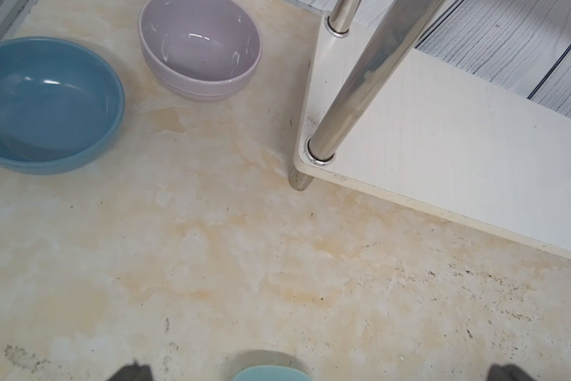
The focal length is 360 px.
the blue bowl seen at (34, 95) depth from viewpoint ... 12.5in
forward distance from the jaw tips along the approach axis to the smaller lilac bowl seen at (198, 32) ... 13.4in
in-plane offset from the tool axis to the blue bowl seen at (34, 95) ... left: 9.5in / up: 0.1in
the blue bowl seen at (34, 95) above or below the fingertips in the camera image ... above
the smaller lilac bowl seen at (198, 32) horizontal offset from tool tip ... left: 4.6in
